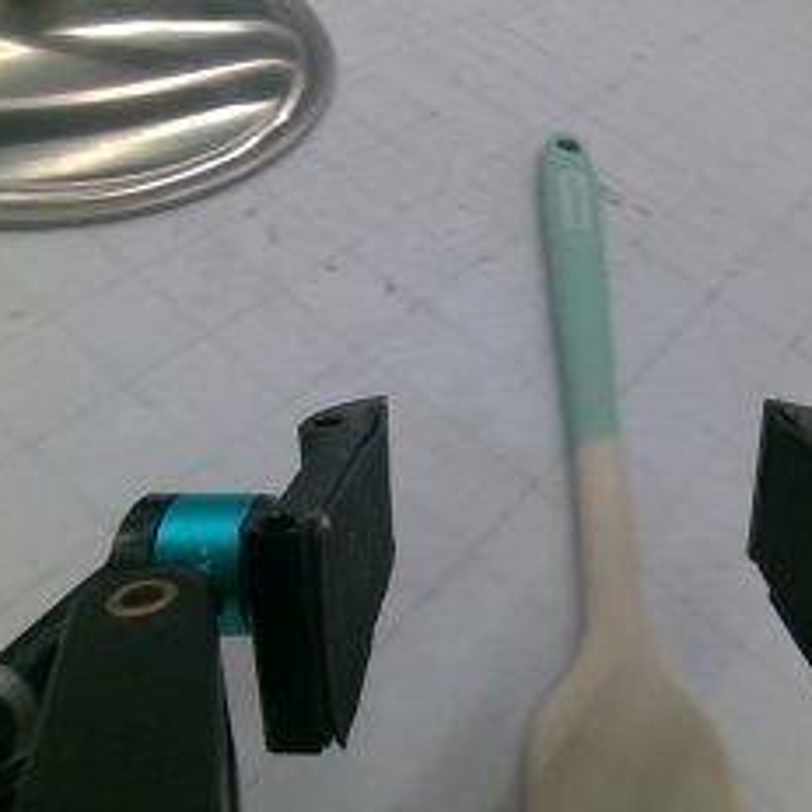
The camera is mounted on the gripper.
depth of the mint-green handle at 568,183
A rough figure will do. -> 0.20 meters
